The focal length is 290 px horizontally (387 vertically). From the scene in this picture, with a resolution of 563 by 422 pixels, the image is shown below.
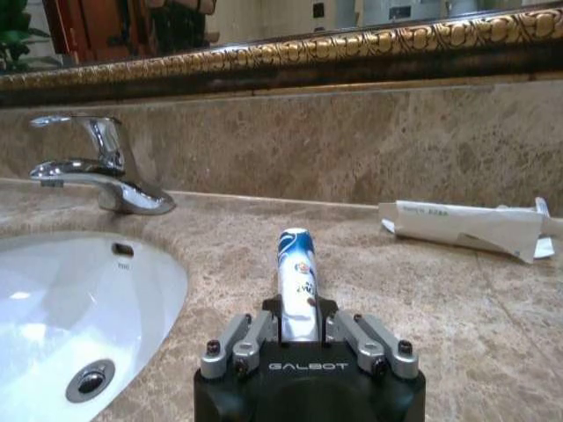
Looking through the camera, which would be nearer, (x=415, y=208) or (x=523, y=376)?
(x=523, y=376)

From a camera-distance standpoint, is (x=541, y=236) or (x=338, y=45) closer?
(x=541, y=236)

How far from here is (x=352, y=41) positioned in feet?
1.171

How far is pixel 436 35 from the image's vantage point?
327 mm

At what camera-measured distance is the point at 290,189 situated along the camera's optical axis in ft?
1.476

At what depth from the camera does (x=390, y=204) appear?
32.8 cm

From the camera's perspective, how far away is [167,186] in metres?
0.531

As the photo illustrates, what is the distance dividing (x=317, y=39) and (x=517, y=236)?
28.0cm

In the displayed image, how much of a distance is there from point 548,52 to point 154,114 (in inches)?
21.44

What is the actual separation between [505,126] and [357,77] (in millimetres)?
180

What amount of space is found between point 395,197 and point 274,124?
19.2cm

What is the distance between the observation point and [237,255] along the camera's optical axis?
1.111 ft

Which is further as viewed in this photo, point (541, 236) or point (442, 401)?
point (541, 236)

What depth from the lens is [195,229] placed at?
1.323 feet

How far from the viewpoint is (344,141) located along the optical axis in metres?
0.404

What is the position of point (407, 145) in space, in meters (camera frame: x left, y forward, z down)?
(-0.166, 0.379, -0.071)

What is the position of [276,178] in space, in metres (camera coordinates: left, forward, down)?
(0.010, 0.453, -0.044)
